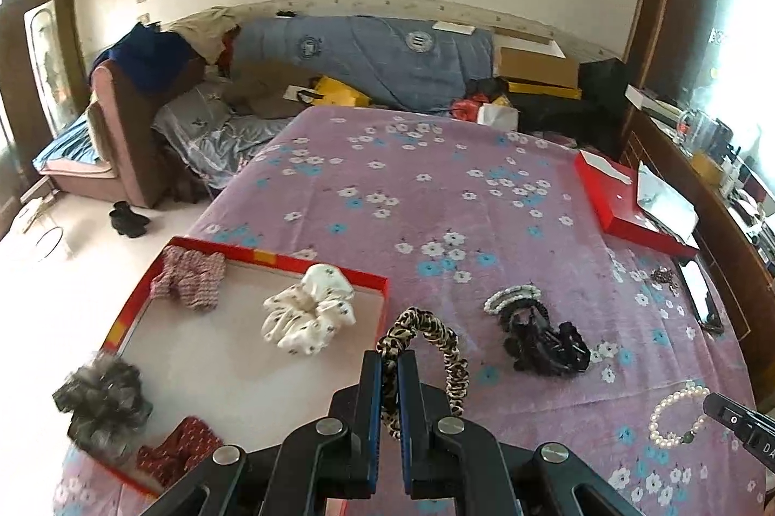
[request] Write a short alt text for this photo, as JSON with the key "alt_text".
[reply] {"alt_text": "Robot grippers over a bed with a floral cover, with hair scrunchies in a shallow box and other hair accessories nearby"}
[request] Give me the width of the white scrunchie @ column 309, row 313, please. In inches, please. Digits only.
[reply] 3.7
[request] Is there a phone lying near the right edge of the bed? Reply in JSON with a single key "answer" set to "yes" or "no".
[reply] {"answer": "yes"}
[request] At what distance from the camera does the white scrunchie @ column 309, row 313 appear, in inches? Digits only.
[reply] 11.5
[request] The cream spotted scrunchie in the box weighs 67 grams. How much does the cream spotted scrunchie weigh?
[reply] 67 grams
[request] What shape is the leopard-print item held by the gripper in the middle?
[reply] A loop, like an arch
